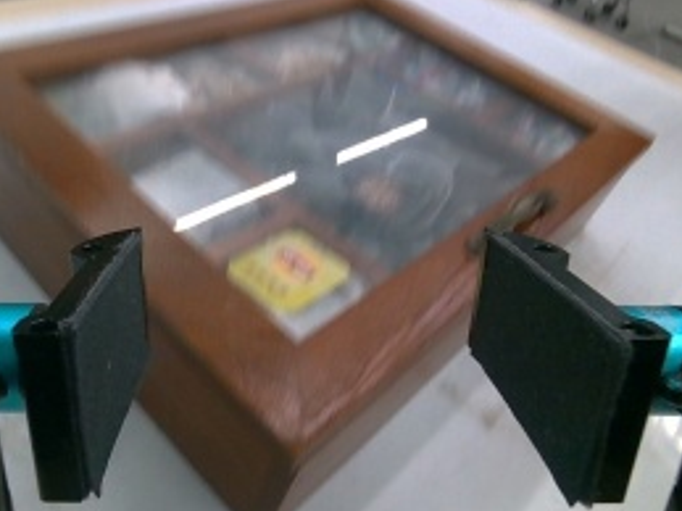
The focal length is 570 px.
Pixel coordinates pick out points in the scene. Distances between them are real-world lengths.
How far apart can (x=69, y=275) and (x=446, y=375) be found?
0.15 metres

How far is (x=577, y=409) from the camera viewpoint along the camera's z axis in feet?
0.27

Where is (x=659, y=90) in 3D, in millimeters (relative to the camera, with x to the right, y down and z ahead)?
(280, -146, 552)

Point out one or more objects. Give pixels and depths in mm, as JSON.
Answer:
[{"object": "box", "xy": [335, 196], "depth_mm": 214}, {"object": "yellow packet", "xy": [288, 267], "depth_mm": 179}, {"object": "small metal latch", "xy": [517, 209], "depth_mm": 221}]

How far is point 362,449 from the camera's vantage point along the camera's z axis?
7.86 inches

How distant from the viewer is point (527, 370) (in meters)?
0.09

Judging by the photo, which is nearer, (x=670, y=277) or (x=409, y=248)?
(x=409, y=248)

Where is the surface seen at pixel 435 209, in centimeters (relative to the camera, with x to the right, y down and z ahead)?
(3.5, -1.7, 22.5)

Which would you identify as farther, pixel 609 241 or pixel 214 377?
pixel 609 241

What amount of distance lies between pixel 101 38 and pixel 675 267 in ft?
1.06

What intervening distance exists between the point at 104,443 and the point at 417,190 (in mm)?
173

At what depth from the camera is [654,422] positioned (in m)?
0.25

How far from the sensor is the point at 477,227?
209 mm

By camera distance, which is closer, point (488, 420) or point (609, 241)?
point (488, 420)

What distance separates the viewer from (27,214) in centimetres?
18.4

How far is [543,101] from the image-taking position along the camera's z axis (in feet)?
1.01

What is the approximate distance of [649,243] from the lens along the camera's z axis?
0.35 m

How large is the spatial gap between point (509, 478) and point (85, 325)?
180mm
